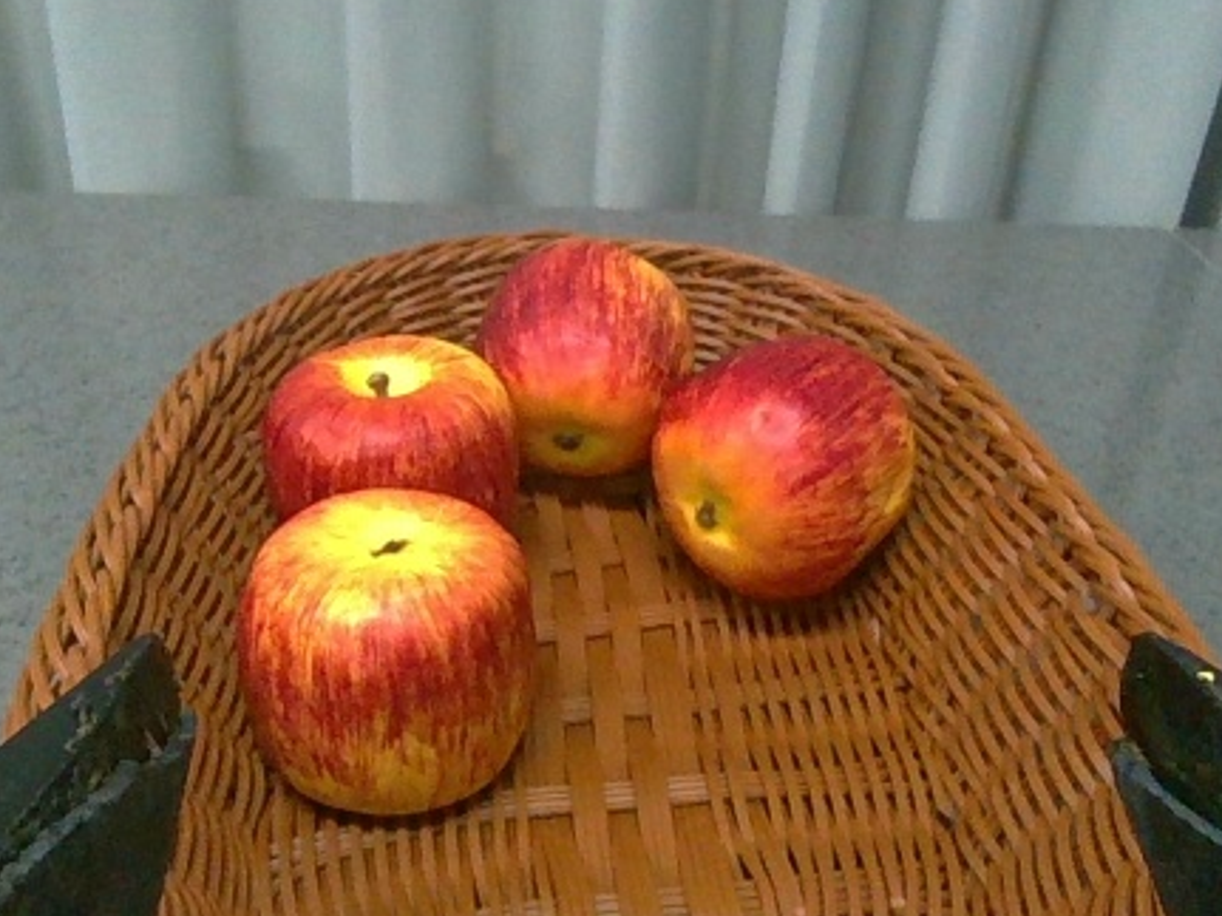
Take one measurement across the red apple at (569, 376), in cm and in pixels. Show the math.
True size: about 7.5 cm
Edge pixels: (528, 463), (630, 251)
Size in pixels = sqrt((630 - 528)^2 + (463 - 251)^2) = 235 px
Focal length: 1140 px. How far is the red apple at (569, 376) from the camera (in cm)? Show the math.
Distance = focal length * true size / size in pixels = 1140 * 7.5 / 235 = 36.4 cm
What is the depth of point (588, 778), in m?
0.27
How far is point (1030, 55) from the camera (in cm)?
62.6
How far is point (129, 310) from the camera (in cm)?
51.8
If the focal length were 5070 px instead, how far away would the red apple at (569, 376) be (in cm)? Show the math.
Distance = focal length * true size / size in pixels = 5070 * 7.5 / 235 = 161.8 cm
